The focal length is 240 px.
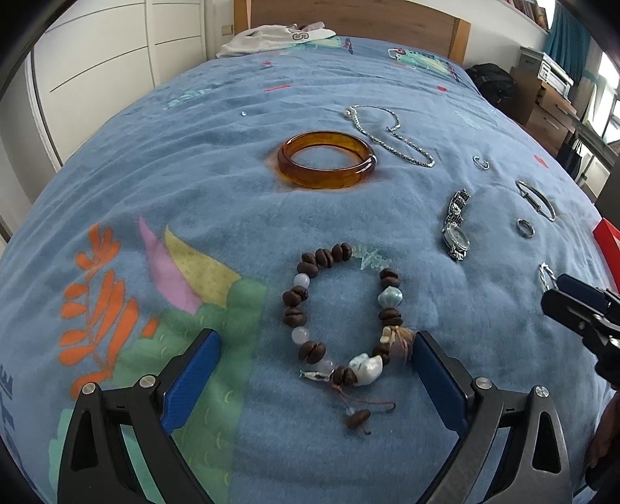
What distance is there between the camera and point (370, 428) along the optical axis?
8.2cm

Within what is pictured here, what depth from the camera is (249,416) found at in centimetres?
8.2

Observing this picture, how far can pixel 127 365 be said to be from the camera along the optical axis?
0.086 metres

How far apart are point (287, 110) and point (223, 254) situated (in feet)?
0.685

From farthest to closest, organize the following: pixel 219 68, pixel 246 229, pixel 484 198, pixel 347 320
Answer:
1. pixel 219 68
2. pixel 484 198
3. pixel 246 229
4. pixel 347 320

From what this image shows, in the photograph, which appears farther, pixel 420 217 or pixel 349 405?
pixel 420 217

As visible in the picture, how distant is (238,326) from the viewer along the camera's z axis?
104mm

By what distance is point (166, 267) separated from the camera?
11.9 cm

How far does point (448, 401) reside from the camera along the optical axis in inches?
2.60

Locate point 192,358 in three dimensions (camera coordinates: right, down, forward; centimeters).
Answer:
(-4.8, 3.7, 8.0)

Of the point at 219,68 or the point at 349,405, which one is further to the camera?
the point at 219,68

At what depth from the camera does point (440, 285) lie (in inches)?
4.77

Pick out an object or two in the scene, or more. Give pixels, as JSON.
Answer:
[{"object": "brown beaded bracelet", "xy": [341, 310]}]

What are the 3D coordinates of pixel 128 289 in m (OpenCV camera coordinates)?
(-0.112, 0.015, 0.111)

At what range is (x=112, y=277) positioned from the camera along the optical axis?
0.375 feet

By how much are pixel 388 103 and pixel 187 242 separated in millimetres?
329

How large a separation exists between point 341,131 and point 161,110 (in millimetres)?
330

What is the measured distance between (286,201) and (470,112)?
54.2cm
